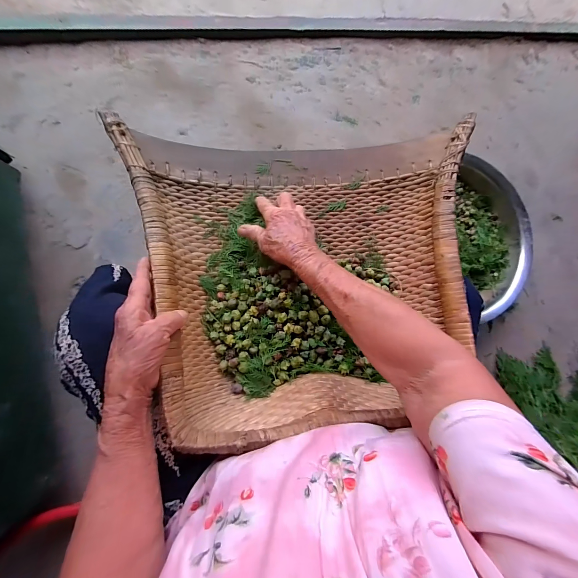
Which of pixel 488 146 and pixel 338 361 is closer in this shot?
pixel 338 361

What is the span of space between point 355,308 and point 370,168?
28.4 cm

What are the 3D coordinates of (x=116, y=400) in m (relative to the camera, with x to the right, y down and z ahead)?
(-0.163, 0.105, 0.265)

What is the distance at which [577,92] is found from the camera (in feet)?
3.193

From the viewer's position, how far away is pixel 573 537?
15.3cm

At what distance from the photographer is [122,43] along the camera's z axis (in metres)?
0.745

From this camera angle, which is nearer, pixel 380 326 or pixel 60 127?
pixel 380 326

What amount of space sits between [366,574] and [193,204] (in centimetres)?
44.6

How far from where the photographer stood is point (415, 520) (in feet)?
0.654

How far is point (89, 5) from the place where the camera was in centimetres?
72.3

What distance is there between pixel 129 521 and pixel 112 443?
71mm

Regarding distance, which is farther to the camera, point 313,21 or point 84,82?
point 313,21

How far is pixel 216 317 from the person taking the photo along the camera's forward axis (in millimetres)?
414

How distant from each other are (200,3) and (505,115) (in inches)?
38.66

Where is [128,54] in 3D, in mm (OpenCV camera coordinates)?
(-428, -626, 750)

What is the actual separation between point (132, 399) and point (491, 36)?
4.528 ft

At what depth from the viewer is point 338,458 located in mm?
284

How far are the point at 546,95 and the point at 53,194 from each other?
154.7 cm

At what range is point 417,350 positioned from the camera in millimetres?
262

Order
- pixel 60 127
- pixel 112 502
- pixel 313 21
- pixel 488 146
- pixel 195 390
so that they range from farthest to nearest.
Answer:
pixel 488 146 > pixel 313 21 > pixel 60 127 > pixel 195 390 > pixel 112 502

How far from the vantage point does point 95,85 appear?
740 millimetres

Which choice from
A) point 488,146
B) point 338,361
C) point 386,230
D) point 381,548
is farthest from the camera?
point 488,146

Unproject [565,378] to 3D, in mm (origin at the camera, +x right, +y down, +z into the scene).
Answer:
(896, 290, 912)
